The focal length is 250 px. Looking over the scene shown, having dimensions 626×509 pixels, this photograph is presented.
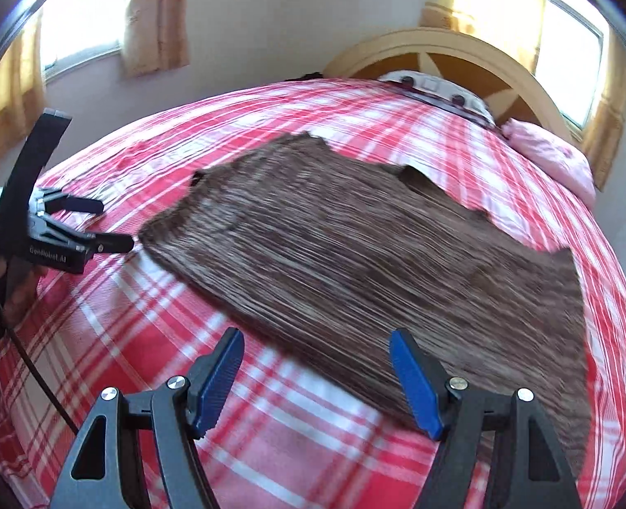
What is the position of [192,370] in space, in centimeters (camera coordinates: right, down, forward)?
(-4.3, 4.1, 7.6)

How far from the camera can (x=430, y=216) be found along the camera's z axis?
0.754 feet

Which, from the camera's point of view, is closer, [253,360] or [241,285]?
[253,360]

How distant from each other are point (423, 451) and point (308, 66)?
2095mm

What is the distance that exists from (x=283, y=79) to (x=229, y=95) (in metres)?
1.35

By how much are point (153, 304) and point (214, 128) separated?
0.38 meters

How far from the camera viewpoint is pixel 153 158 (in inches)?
12.24

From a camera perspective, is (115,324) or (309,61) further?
(309,61)

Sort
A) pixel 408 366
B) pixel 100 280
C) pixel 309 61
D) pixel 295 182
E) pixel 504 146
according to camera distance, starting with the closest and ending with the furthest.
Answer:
pixel 408 366 < pixel 100 280 < pixel 295 182 < pixel 504 146 < pixel 309 61

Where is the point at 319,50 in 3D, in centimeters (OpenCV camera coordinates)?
(4.2, -150.0, 141.1)

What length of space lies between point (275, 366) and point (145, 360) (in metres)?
0.08

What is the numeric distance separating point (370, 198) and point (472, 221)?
5.43 inches

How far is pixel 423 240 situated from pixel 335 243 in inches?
3.13

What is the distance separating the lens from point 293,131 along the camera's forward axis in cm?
39.7

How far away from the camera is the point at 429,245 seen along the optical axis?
0.20 m

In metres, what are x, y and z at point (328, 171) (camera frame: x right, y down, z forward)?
(0.018, -0.094, 0.276)

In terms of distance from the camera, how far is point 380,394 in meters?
0.12

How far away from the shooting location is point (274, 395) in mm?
120

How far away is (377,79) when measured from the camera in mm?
1348

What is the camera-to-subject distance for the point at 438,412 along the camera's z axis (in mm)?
59

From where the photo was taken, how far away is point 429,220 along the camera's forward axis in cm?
22.2

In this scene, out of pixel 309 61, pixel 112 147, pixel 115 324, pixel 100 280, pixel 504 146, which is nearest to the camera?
pixel 115 324

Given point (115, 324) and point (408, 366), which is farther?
point (115, 324)
